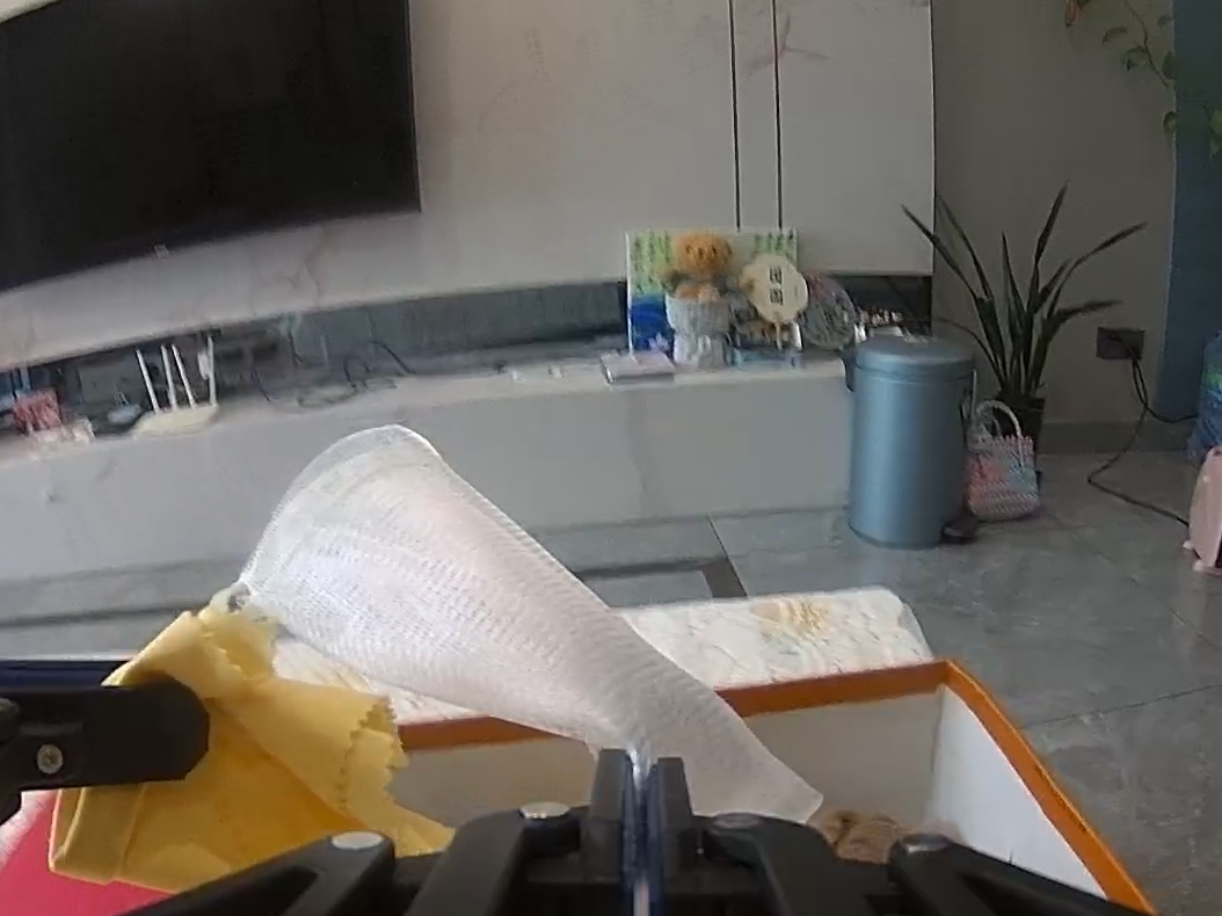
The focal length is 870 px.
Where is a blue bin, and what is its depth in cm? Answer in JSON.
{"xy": [908, 440], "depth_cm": 160.0}
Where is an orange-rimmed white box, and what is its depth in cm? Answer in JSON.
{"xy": [1018, 776], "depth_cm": 31.8}
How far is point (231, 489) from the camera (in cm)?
168.6
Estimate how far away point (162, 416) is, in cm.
170.1
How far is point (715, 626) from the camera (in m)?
0.640
